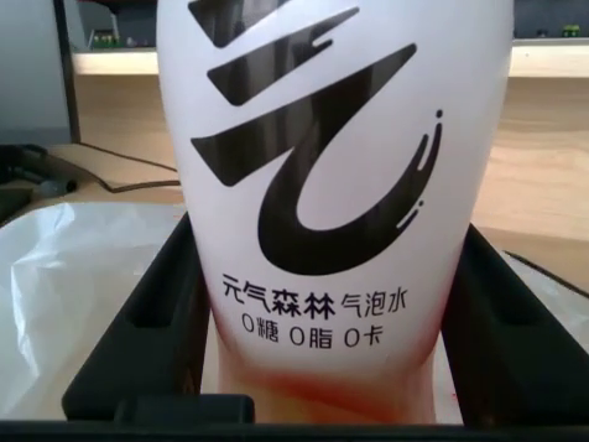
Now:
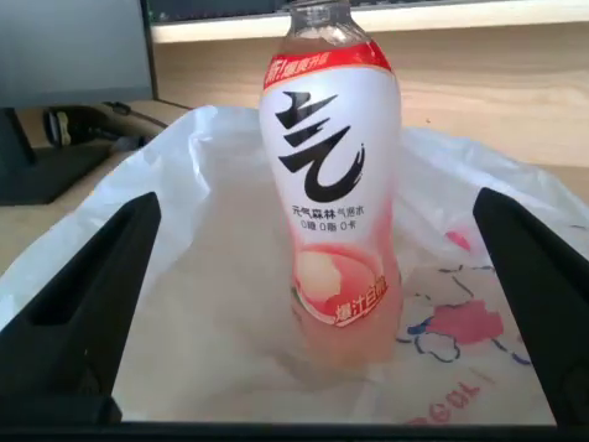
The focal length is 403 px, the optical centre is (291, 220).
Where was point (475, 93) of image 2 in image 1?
hidden
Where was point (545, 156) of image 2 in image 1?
[547, 226]
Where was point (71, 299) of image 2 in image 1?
on the gripper
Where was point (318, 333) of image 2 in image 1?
out of view
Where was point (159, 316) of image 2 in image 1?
out of view
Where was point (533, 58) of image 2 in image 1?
[538, 114]
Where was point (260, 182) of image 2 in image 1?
hidden
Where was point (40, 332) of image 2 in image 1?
on the gripper
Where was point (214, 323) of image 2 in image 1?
out of view
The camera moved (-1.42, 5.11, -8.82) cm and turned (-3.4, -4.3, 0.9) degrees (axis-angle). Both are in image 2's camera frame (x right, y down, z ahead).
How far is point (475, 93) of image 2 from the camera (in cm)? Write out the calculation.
Same point in image 1: hidden, so can't triangulate
Depth by eye ≈ 43.8 cm
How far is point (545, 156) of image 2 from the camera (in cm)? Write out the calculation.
Same point in image 1: (547, 226)
Lens distortion: small
With the camera's turn undone = (547, 226) rotated by (3.4, 4.3, -0.9) degrees = (592, 197)
Parallax in x = 592 − 545 = 47 px
Pixels from centre = 592 − 291 = 301 px
Depth = (focal length × move right − pixels from centre × move ahead) / parallax = (403 × (-1.42) − 301 × (-8.82)) / 47 = (-572.26 − (-2654.82)) / 47 = 2082.56 / 47 = 44.3 cm
